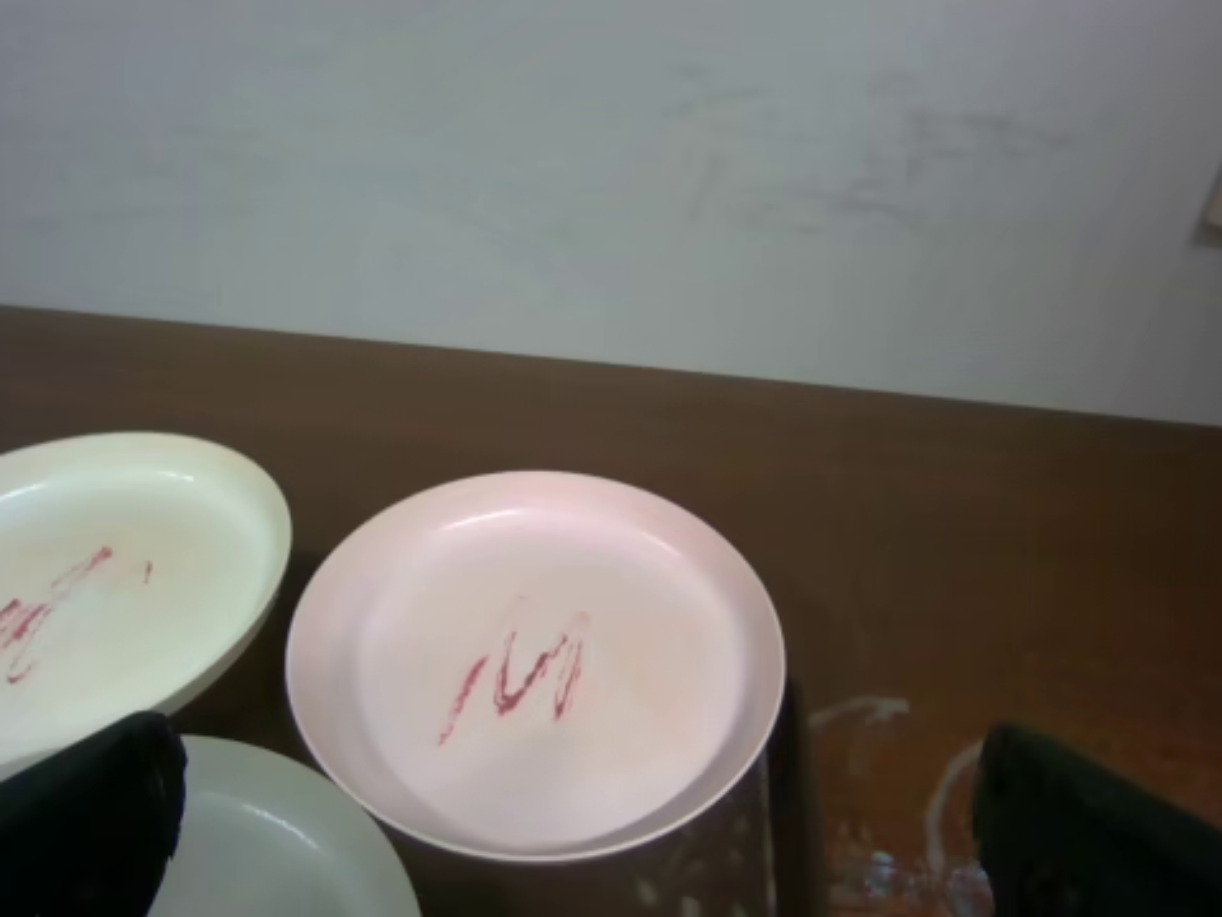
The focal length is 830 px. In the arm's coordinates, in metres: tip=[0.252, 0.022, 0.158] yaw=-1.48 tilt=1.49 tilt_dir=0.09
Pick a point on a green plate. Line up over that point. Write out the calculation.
Green plate: pixel (286, 852)
Where the gripper would land: below the picture
Error right in the picture ≈ -0.084 m
Error up in the picture ≈ 0.100 m
Picture right, in the arm's axes = (cos(yaw), sin(yaw)) = (cos(-1.48), sin(-1.48)) = (0.091, -0.996)
Picture up, in the arm's axes = (-sin(yaw), cos(yaw)) = (0.996, 0.091)
Move = error right * picture right + error up * picture up = -0.084 * (0.091, -0.996) + 0.100 * (0.996, 0.091) = (0.092, 0.093) m
New position = tip + move = (0.252, 0.022) + (0.092, 0.093) = (0.344, 0.115) m
Length of the move = sqrt(0.092^2 + 0.093^2) = 0.131 m
Lined up already (within 0.02 m)? 0.131 >= 0.02, so no
